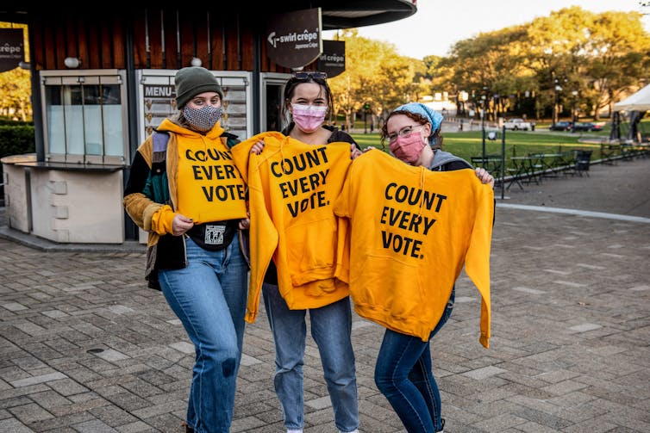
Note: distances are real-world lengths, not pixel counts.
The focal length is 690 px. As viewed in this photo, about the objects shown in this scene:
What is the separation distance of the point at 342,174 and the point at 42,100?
795 centimetres

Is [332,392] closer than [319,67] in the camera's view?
Yes

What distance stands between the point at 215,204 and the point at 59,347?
289 centimetres

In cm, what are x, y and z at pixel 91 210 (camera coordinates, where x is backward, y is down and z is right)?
(-947, -8, -321)

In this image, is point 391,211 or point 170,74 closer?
point 391,211

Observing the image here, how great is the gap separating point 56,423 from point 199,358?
52.3 inches

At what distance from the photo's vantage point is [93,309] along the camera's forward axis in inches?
257

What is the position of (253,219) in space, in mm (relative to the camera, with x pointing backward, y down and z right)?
(-3268, 16, -337)

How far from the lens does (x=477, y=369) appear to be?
5.01 meters

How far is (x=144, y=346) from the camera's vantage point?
17.9ft

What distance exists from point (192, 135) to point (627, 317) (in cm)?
483

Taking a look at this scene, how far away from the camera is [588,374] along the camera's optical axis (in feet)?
16.1

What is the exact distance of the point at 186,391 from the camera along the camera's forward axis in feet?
14.9

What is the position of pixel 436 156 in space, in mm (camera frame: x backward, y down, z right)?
(-3254, -285, 527)

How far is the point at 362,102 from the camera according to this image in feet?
203

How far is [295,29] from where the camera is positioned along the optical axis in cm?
902

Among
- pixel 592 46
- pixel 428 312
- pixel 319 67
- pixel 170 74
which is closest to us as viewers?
pixel 428 312

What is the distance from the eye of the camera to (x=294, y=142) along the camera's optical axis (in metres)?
3.38

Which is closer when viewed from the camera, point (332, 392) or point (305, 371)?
point (332, 392)

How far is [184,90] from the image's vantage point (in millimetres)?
3324

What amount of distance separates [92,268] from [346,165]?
19.4ft

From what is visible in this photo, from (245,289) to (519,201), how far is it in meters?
13.1

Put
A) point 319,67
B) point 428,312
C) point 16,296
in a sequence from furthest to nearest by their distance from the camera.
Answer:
1. point 319,67
2. point 16,296
3. point 428,312
